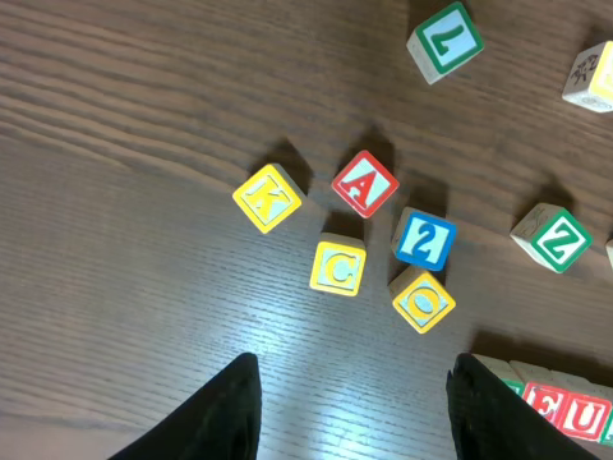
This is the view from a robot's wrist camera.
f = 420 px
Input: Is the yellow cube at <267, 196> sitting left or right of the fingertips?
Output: The answer is left.
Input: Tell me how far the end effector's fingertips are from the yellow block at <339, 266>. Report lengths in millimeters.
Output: Around 154 millimeters to the yellow block at <339, 266>.
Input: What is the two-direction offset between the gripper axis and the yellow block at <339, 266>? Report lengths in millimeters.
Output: The gripper should go 7 millimeters to the left and 57 millimeters down.
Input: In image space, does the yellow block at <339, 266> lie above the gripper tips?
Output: Yes.
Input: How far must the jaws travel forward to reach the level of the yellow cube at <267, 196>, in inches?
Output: 6.1 inches in the pointing direction.
